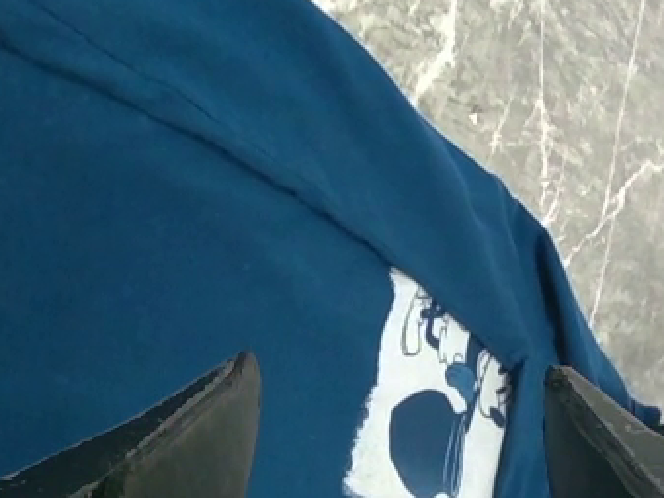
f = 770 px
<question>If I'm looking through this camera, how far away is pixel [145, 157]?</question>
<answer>28.1 centimeters</answer>
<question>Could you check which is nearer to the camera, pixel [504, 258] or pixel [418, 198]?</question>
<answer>pixel [418, 198]</answer>
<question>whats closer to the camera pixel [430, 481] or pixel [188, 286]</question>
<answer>pixel [188, 286]</answer>
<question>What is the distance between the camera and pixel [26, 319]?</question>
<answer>24.7 centimeters</answer>
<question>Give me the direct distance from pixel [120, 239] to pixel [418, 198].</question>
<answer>15.9 centimeters</answer>
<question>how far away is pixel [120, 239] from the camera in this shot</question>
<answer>27.3 centimeters</answer>
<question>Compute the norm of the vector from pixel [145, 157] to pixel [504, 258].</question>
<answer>23.7 centimeters</answer>
